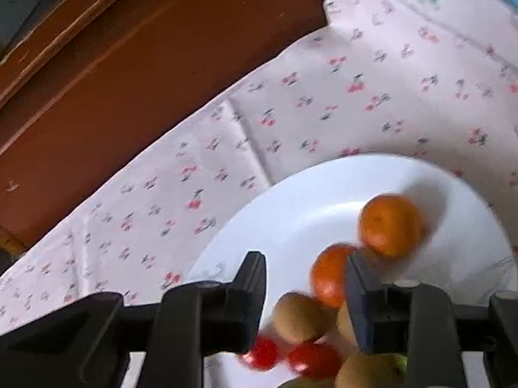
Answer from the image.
**To lose sight of the orange at (392, 226) as quickly as possible by panning, which way should the camera go, left or right?**
left

**To push the orange at (392, 226) aside, should the gripper travel along the left or right part of the frame?**
right

